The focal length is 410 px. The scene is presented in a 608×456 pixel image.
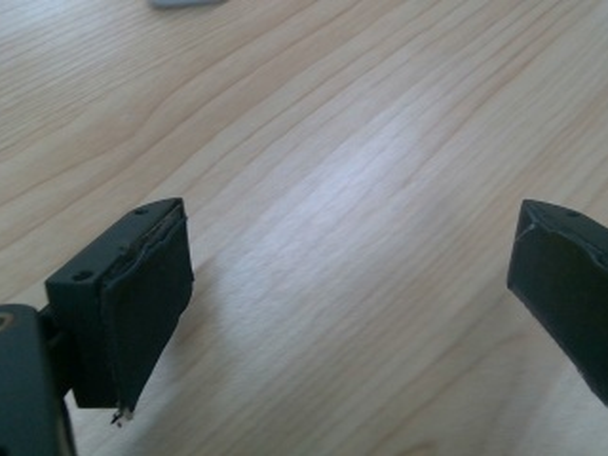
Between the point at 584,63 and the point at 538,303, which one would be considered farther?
the point at 584,63

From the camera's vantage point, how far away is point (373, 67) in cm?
14.7

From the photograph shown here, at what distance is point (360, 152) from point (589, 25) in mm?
117

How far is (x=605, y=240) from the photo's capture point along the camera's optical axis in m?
0.074

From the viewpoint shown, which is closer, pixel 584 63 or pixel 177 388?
pixel 177 388

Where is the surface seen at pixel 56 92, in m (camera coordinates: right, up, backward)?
(-0.080, 0.044, -0.137)

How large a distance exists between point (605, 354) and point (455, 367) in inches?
1.70

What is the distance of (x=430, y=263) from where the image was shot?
0.119 meters

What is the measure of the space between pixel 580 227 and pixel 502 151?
6.2 centimetres

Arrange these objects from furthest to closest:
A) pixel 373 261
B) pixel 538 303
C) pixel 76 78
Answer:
pixel 76 78, pixel 373 261, pixel 538 303

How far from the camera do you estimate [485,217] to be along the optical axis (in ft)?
0.412

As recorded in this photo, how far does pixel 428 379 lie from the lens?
0.351 feet

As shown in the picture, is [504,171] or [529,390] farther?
[504,171]

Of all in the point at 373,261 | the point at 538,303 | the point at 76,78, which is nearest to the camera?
the point at 538,303

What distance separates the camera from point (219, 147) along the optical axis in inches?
5.19

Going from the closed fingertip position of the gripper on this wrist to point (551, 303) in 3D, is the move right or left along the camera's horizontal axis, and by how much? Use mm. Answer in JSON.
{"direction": "right", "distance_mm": 37}

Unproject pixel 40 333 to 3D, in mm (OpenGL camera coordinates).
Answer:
(-39, -16, -63)

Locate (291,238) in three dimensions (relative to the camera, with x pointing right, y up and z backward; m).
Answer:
(-0.003, -0.003, -0.121)

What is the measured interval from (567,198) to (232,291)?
109mm

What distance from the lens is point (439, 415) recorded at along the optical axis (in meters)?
0.104

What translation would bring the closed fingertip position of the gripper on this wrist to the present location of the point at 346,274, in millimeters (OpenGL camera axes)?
(-3, -11, -6)

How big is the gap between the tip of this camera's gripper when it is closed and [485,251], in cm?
4.1

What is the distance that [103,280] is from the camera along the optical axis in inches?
2.65

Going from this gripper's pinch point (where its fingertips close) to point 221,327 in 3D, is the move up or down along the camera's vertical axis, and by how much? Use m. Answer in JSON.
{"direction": "down", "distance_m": 0.024}

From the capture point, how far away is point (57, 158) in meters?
0.128

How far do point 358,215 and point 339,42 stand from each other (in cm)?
6.9

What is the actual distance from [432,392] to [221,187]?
0.083 m
